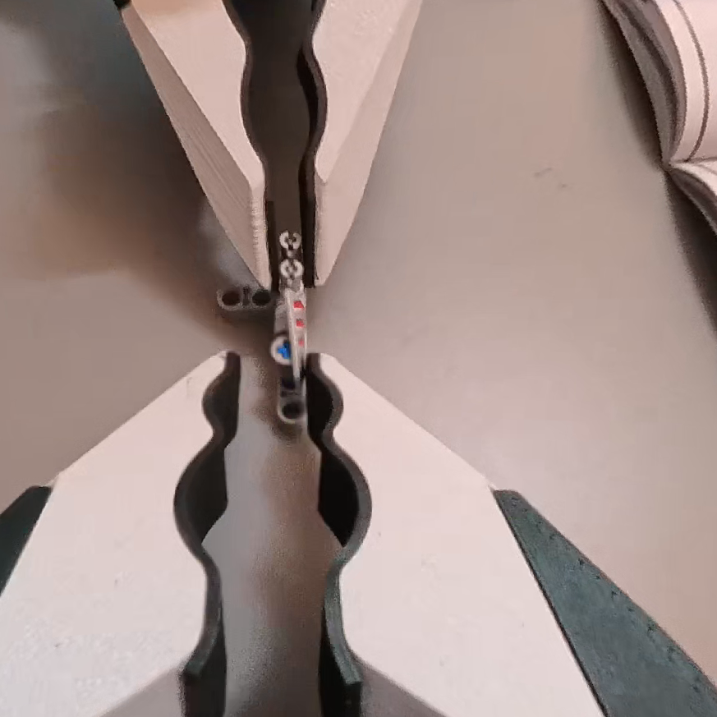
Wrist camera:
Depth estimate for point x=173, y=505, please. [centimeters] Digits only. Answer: 8.6
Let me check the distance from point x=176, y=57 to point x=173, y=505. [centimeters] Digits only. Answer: 9.8
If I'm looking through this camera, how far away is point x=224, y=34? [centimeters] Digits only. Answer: 14.0
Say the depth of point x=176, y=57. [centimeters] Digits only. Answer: 13.9
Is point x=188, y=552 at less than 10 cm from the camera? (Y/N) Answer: Y
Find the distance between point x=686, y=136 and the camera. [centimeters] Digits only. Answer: 20.7
